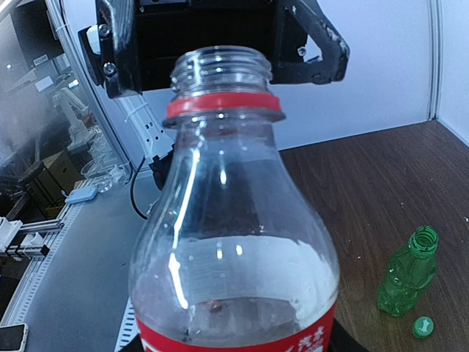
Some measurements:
<question>Would a small pan to the right move the small green cap at pixel column 422, row 328 closer to the edge of the picture?</question>
<answer>no</answer>
<question>If this picture were rotated 90 degrees clockwise, which of the small green cap at pixel column 422, row 328 or the bottle at pixel column 411, row 271 would be further left?</question>
<answer>the small green cap</answer>
